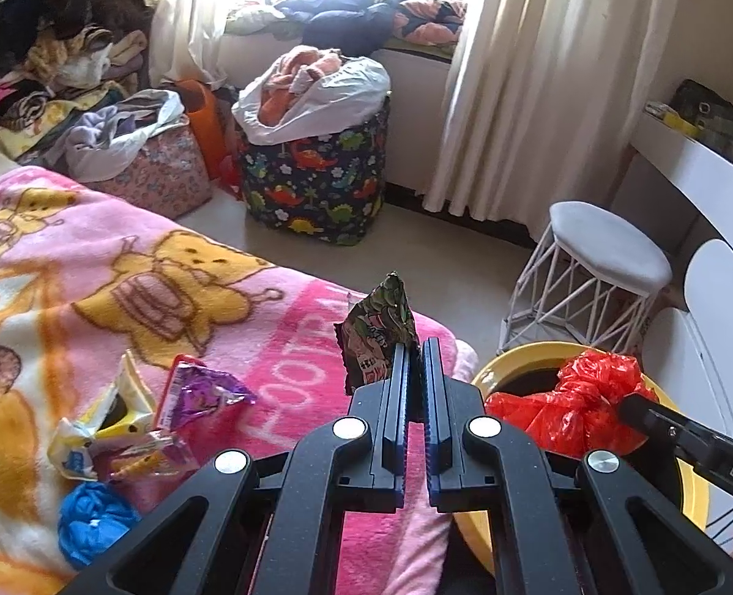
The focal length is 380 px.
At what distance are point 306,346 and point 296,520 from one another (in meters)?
0.294

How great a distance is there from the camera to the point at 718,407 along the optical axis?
0.424m

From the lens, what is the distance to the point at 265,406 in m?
0.288

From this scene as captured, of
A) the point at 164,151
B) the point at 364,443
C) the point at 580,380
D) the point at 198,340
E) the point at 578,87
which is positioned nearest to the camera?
the point at 364,443

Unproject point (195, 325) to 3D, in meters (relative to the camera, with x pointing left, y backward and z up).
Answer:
(0.165, -0.337, -0.029)

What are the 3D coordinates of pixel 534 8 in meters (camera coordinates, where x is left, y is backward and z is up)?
(-0.500, -0.832, 0.898)

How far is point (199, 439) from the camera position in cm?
25.6

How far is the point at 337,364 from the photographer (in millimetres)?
336

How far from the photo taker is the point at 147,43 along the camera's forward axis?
1211 millimetres

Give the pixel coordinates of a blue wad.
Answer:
(93,517)

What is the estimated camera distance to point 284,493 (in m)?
0.062

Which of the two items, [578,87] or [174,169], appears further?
[174,169]

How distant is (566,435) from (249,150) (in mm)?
1207

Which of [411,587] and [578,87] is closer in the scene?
[411,587]

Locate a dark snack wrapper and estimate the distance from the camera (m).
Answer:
(378, 333), 0.129 m

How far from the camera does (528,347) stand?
342 mm

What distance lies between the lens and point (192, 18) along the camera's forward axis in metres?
1.123

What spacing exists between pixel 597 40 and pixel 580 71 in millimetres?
134

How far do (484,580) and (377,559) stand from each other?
8.1cm

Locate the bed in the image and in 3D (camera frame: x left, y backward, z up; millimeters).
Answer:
[265,305], at (100, -367, -9)
